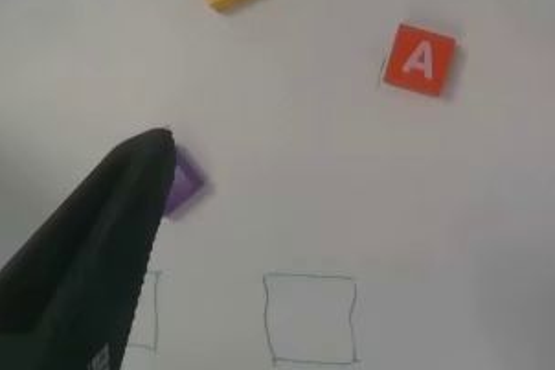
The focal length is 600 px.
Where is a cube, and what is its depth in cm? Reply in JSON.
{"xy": [421, 50], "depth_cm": 30.3}
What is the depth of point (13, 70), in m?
0.335
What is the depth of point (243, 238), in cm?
32.7
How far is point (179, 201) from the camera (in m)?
0.317
